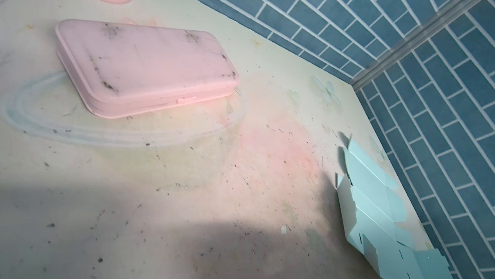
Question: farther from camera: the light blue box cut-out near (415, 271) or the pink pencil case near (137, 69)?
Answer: light blue box cut-out

